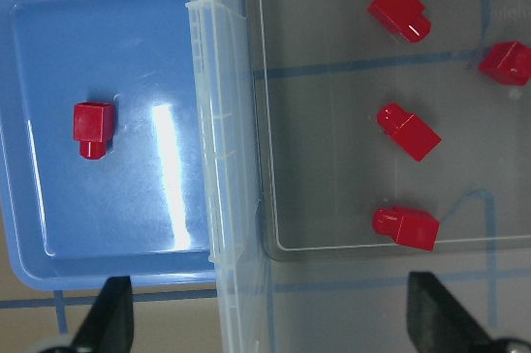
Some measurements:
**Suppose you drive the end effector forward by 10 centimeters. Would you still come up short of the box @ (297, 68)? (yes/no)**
Yes.

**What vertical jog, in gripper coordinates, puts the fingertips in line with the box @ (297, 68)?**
8.1 centimeters up.

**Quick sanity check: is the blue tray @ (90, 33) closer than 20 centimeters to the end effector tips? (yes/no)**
No.

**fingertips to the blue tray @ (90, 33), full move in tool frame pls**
16.3 centimeters left, 11.8 centimeters up, 33.0 centimeters forward.

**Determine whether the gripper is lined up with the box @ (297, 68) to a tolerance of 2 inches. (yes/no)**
No.

